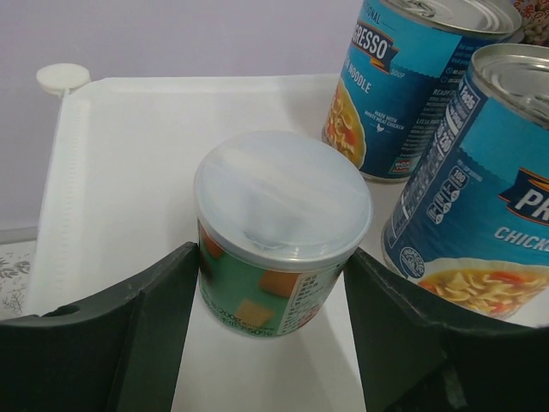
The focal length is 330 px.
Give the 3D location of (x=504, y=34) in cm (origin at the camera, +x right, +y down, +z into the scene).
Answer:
(11.5, -8.8, 16.6)

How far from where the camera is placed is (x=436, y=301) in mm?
84

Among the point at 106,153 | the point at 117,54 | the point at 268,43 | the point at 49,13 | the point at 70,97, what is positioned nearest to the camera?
the point at 106,153

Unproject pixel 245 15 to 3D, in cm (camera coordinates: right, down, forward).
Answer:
(-3.5, -21.9, 37.3)

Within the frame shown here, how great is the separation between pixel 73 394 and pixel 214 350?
85mm

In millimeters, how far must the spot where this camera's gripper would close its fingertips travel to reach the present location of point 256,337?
39

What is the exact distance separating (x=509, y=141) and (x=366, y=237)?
0.102 m

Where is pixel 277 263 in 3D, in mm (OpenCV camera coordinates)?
(0, 17, 106)

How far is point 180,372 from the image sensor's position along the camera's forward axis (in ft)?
0.443

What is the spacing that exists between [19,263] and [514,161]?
0.592 m

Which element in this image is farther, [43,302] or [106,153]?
[106,153]

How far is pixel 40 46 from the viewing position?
343 millimetres

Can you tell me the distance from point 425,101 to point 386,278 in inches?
5.14

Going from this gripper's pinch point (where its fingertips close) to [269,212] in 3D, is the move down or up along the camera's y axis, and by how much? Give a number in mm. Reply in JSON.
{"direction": "up", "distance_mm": 18}

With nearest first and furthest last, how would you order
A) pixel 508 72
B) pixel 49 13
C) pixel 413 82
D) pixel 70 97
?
pixel 508 72 < pixel 413 82 < pixel 70 97 < pixel 49 13

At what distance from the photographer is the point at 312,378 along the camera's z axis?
14.3 centimetres

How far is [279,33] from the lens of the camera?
39.8cm

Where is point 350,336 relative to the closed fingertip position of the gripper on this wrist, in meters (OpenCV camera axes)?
(0.039, 0.042, 0.009)

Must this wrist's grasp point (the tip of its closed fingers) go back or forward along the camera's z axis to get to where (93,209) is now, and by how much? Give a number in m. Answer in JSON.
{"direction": "forward", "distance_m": 0.030}

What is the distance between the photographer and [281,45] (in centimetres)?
41.1

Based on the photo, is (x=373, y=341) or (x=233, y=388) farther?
(x=233, y=388)

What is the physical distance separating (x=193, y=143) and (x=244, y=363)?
150 millimetres

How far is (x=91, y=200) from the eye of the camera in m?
0.183

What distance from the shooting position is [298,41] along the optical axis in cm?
41.1

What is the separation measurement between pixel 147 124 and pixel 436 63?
0.187 metres

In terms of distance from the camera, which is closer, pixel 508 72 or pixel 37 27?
pixel 508 72

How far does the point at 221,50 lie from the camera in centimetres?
39.5
